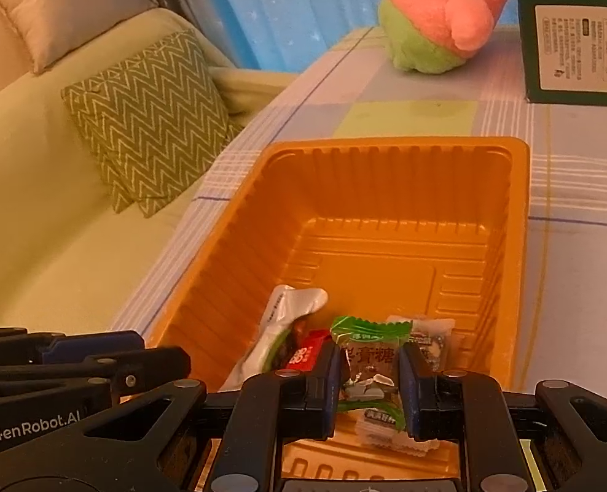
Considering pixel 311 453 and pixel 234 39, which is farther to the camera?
pixel 234 39

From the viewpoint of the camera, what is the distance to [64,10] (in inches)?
42.16

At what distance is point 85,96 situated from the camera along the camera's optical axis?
1.06 m

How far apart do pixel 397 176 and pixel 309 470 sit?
0.728 feet

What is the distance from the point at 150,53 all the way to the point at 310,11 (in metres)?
0.45

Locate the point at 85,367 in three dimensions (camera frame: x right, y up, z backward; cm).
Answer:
(-8.3, -4.4, -15.5)

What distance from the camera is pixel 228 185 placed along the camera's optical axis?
0.49 metres

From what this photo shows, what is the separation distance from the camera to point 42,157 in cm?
108.9

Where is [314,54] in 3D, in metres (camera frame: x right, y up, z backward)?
(0.019, 0.527, -1.195)

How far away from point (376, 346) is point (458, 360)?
153mm

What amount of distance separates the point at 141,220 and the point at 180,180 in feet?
0.48

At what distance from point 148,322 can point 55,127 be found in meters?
0.96

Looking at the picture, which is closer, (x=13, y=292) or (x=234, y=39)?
(x=13, y=292)

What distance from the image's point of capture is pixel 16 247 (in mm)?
1114

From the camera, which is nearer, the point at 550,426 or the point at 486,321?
the point at 550,426

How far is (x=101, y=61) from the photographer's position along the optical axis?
111.7 centimetres

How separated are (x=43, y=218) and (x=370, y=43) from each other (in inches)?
39.01

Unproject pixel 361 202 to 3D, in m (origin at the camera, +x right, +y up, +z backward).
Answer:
(0.047, 0.036, -0.375)

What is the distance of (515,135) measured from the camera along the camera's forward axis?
0.40m

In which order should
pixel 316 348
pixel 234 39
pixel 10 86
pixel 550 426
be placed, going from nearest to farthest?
pixel 550 426
pixel 316 348
pixel 10 86
pixel 234 39

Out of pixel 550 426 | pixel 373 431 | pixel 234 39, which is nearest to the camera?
pixel 550 426

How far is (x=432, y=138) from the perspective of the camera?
1.070 ft

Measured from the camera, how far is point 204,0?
125.2cm
